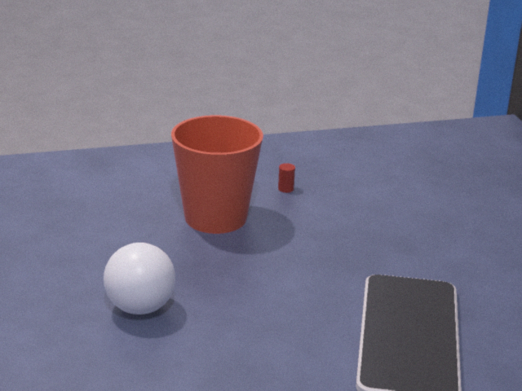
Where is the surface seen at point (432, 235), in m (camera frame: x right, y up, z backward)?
(0.158, -0.037, -0.954)

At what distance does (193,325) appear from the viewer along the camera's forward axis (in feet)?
2.68

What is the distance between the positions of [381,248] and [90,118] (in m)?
2.25

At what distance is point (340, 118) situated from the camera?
3.14 m

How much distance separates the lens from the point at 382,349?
0.79m

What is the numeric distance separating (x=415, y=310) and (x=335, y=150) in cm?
31.1

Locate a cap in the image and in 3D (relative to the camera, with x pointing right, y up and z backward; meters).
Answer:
(286, 177), at (0.025, 0.017, -1.009)

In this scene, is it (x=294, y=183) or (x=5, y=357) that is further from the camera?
(x=294, y=183)

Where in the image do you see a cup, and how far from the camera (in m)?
(216, 174), 0.904 m

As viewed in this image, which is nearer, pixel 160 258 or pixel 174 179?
pixel 160 258

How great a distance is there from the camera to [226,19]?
12.836ft

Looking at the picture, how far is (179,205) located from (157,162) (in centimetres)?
9.4

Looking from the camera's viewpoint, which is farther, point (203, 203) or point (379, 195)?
point (379, 195)

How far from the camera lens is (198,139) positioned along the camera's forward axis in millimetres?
963

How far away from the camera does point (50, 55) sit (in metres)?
3.52

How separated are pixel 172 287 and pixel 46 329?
0.336 ft

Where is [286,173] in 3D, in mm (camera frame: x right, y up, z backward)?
(25, 21, -1007)

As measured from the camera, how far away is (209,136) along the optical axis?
0.97 meters

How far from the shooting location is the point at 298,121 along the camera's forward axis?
311.1cm
